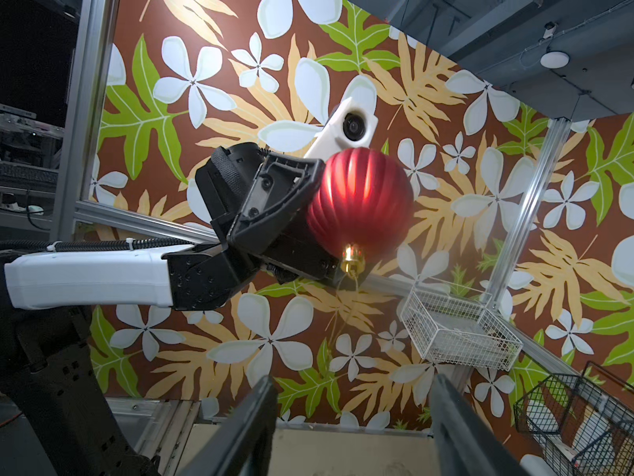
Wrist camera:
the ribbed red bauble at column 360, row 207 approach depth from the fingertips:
2.0 inches
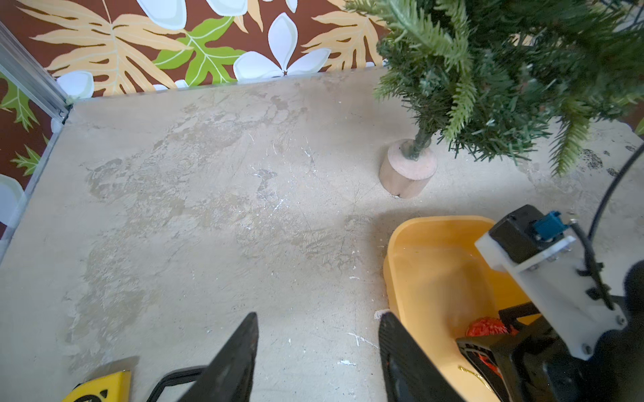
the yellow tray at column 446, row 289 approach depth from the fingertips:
6.0 inches
